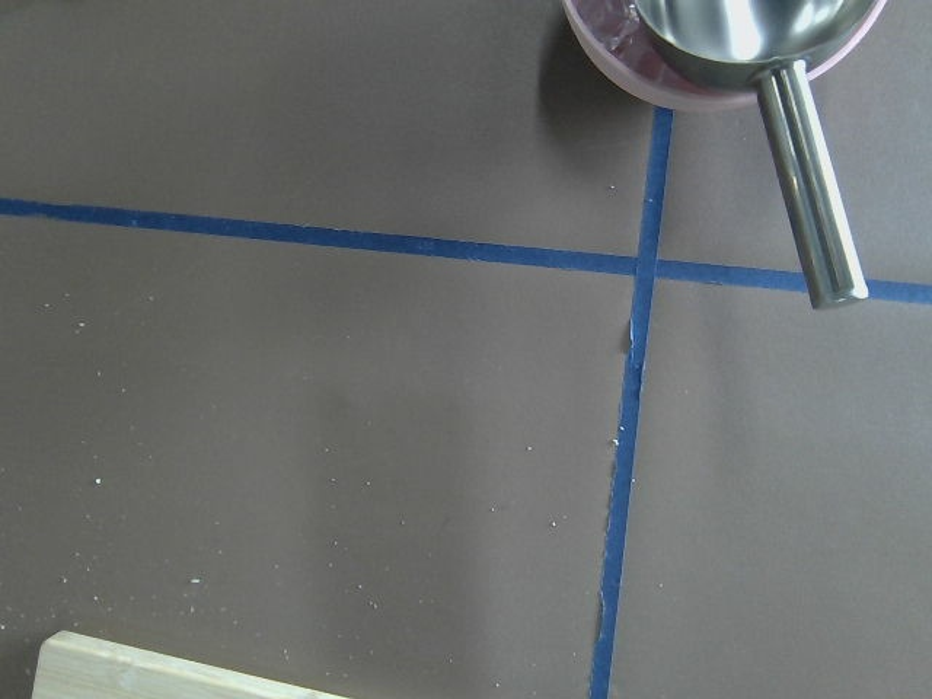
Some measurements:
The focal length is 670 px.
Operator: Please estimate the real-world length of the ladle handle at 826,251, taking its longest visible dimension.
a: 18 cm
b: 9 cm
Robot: b
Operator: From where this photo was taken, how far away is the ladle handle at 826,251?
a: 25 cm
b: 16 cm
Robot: a
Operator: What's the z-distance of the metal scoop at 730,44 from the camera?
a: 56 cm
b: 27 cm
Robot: b
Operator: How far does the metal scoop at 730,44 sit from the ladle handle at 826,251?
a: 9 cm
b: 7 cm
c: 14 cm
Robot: a
